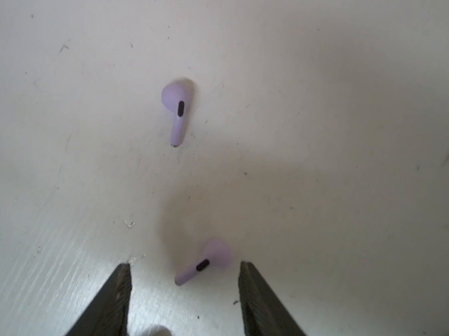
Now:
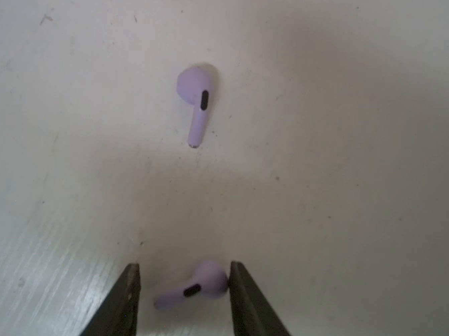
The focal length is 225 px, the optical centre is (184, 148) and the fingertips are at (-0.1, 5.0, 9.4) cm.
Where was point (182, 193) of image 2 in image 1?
[166, 184]
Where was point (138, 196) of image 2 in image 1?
[130, 185]
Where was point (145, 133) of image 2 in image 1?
[136, 135]
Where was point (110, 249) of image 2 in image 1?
[107, 226]
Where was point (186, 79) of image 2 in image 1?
[168, 92]
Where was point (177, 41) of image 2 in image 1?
[163, 61]
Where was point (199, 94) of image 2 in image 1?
[176, 104]
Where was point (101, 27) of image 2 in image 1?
[105, 52]
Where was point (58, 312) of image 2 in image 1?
[67, 275]
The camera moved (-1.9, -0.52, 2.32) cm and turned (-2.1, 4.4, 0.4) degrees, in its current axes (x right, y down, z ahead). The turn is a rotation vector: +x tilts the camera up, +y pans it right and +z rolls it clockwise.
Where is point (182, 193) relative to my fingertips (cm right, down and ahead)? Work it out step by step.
Same point in image 1: (166, 184)
Lens distortion: small
Corrected for the turn = (166, 184) rotated by (2.1, -4.4, -0.4) degrees = (149, 176)
Shift in x = 149 - 182 = -33 px
Pixels from centre = 149 - 184 = -35 px
Depth = (focal length × move right - pixels from centre × move ahead) / shift = (225 × (-1.9) - (-35) × 2.32) / (-33) = (-427.5 - (-81.2)) / (-33) = -346.3 / (-33) = 10.5 cm
Right of the camera = (x - centre x) × depth / focal length = (182 - 184) × 10.5 / 225 = -0.1 cm
Down from the camera = (y - centre y) × depth / focal length = (193 - 148) × 10.5 / 225 = 2.1 cm
Offset = (right, down, depth) - fingertips = (-0.1, 2.1, 10.5) - (-0.1, 5.0, 9.4) = (0.0, -2.9, 1.1) cm
Would the fingertips close on that exact spot? no
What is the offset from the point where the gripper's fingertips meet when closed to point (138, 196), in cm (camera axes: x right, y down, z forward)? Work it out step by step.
Same point in image 1: (130, 185)
Lens distortion: small
Corrected for the turn = (130, 185) rotated by (2.1, -4.4, -0.4) degrees = (112, 178)
Shift in x = 112 - 138 = -26 px
Pixels from centre = 112 - 184 = -72 px
Depth = (focal length × move right - pixels from centre × move ahead) / shift = (225 × (-1.9) - (-72) × 2.32) / (-26) = (-427.5 - (-167.04)) / (-26) = -260.46 / (-26) = 10.0 cm
Right of the camera = (x - centre x) × depth / focal length = (138 - 184) × 10.0 / 225 = -2.0 cm
Down from the camera = (y - centre y) × depth / focal length = (196 - 148) × 10.0 / 225 = 2.1 cm
Offset = (right, down, depth) - fingertips = (-2.0, 2.1, 10.0) - (-0.1, 5.0, 9.4) = (-1.9, -2.9, 0.6) cm
Would the fingertips close on that exact spot? no
